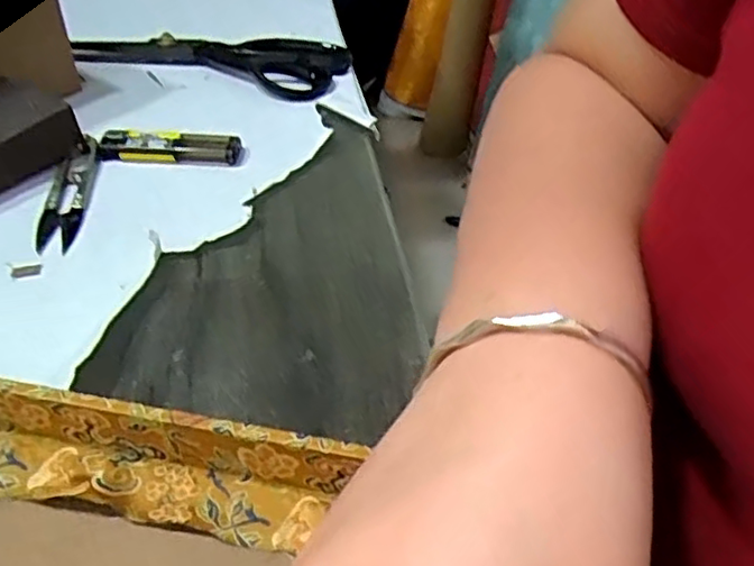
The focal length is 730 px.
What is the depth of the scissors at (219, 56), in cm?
51.4
